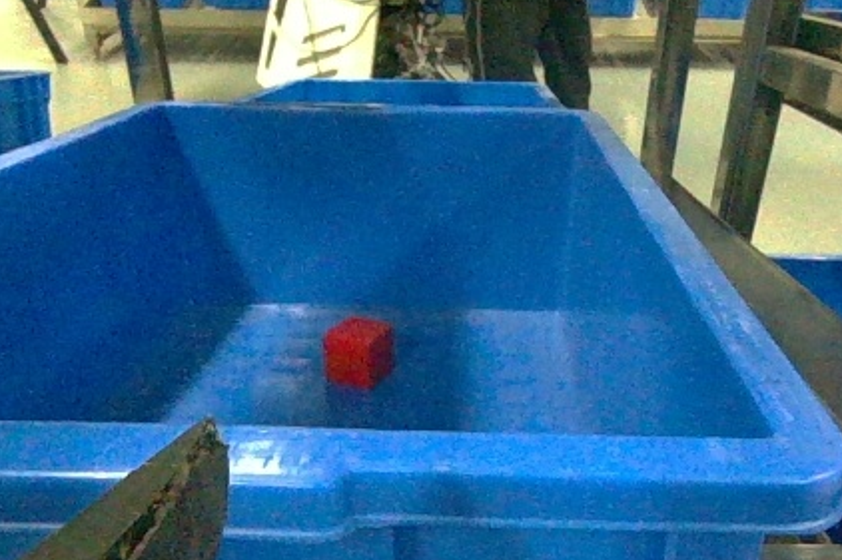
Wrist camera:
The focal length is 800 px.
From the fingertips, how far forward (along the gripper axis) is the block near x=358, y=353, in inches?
14.1 inches

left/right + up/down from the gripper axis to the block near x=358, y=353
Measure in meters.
Left: 0.103 meters, down: 0.247 meters

